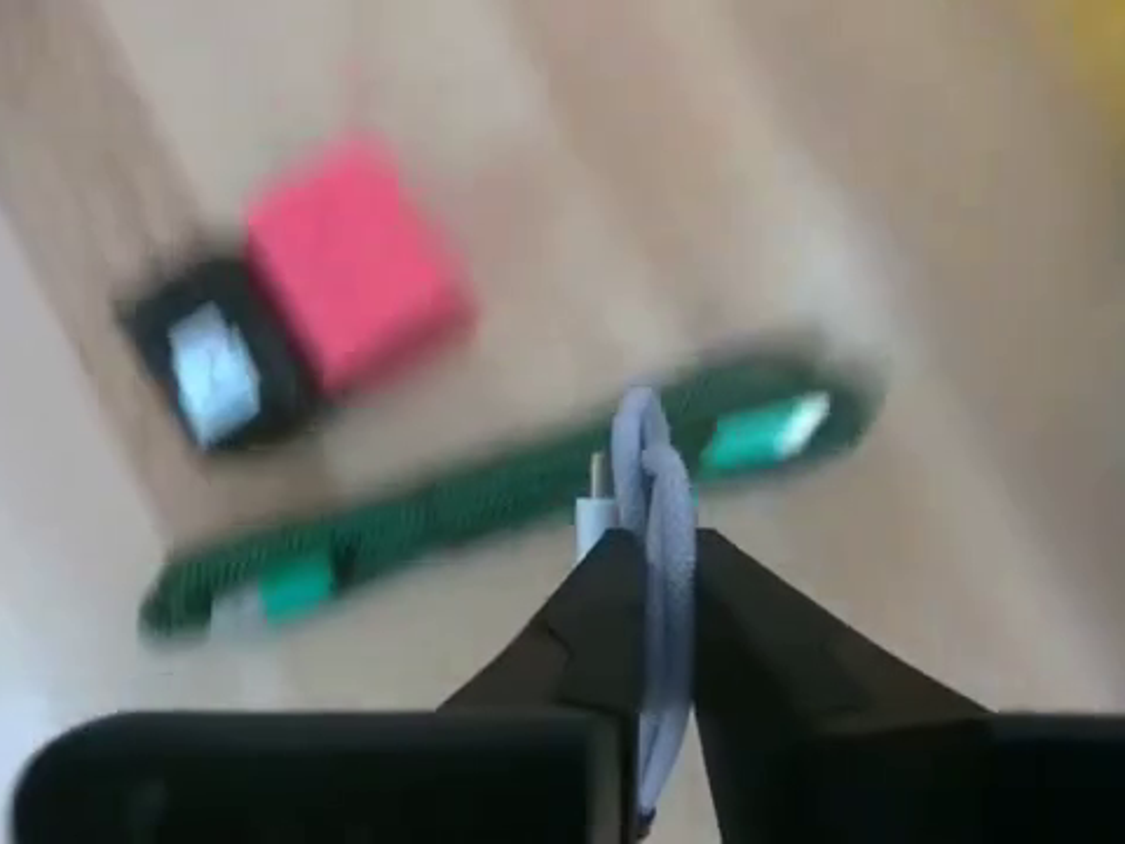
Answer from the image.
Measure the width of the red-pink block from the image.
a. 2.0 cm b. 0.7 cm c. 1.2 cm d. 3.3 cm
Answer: d
